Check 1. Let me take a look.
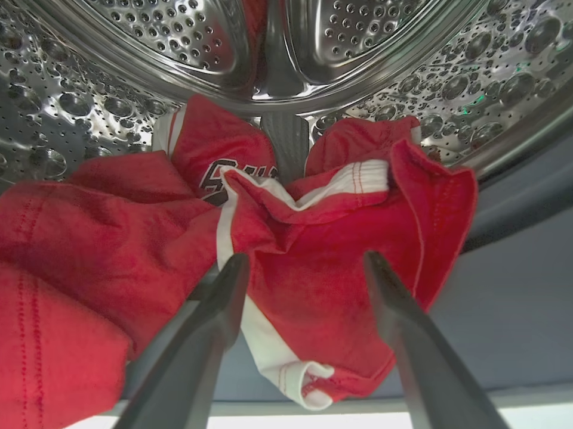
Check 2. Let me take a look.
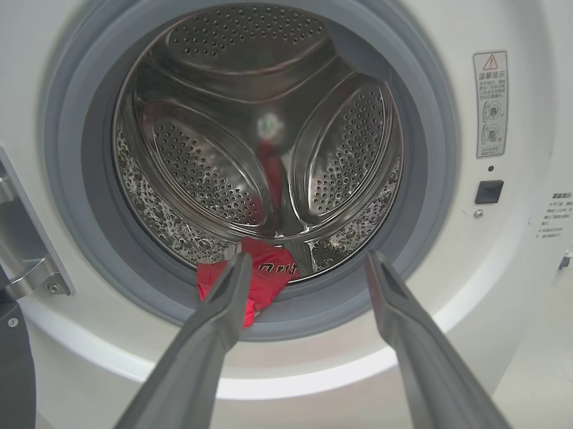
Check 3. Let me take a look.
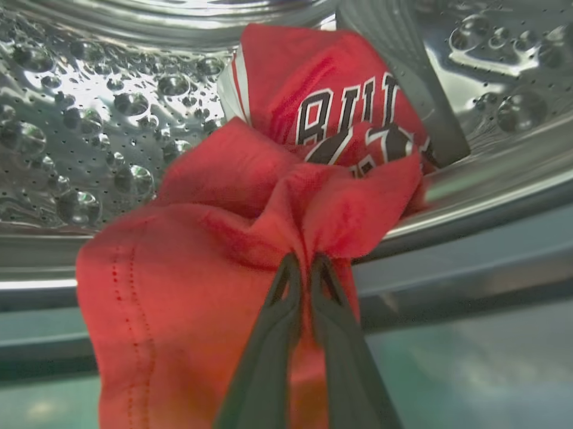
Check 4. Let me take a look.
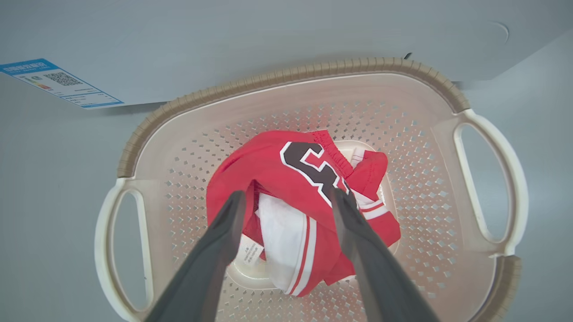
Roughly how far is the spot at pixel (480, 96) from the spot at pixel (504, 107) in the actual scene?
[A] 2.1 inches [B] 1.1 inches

A

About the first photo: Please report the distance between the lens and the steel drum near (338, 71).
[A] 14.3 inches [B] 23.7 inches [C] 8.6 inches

A

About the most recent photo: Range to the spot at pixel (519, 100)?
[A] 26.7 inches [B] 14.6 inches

B

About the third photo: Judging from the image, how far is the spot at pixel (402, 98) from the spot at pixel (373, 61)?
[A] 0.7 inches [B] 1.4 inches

B

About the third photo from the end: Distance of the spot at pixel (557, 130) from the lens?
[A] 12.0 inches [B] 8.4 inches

B

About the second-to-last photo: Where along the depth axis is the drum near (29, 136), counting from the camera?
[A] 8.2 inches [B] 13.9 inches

A

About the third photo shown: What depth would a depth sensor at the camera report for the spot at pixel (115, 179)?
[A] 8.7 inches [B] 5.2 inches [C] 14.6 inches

A

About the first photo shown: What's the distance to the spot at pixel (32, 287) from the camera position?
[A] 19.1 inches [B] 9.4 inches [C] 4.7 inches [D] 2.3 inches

C

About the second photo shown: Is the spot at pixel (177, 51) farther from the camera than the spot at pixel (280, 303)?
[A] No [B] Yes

B

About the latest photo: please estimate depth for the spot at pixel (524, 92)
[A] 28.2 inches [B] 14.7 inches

B

